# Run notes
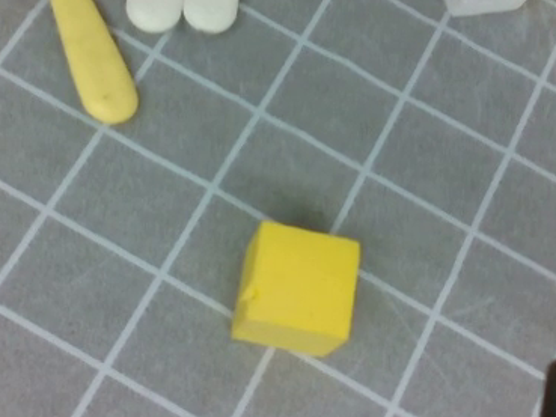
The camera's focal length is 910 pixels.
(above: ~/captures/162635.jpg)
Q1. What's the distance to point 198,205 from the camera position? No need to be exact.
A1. Roughly 0.35 meters from the viewpoint.

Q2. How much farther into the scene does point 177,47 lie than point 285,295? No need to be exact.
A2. By about 0.06 meters.

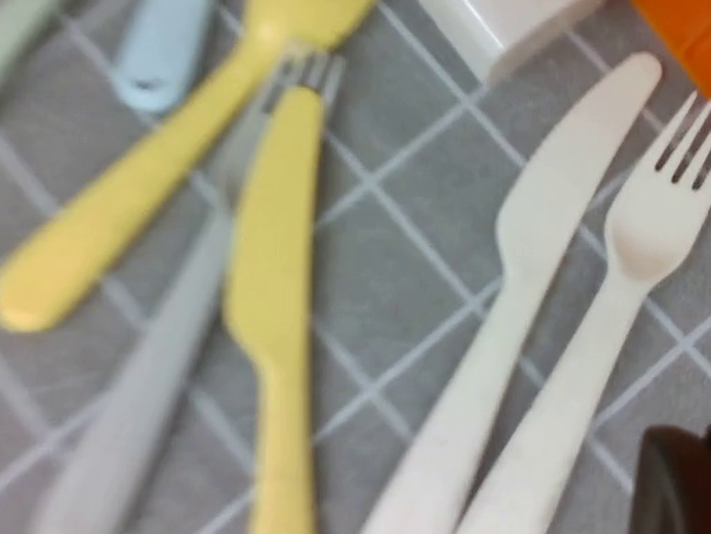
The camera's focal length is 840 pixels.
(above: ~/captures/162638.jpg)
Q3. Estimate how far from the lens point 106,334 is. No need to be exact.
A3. Point 106,334 sits about 0.25 meters away.

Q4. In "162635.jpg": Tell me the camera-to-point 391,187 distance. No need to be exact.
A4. The depth is 0.37 meters.

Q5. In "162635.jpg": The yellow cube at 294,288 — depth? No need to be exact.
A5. The depth is 0.31 meters.

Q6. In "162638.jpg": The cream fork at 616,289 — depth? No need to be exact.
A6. Around 0.25 meters.

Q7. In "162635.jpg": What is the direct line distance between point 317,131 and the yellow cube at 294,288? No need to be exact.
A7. Close to 0.09 meters.

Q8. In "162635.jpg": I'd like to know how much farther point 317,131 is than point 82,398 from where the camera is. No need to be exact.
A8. My estimate is 0.05 meters.

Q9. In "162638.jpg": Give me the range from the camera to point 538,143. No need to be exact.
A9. I'd say 0.26 meters.

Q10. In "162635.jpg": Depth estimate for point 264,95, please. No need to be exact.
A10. 0.37 meters or so.

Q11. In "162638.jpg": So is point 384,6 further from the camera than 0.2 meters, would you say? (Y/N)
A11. Y

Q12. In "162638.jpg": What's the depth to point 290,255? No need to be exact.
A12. Roughly 0.24 meters from the viewpoint.

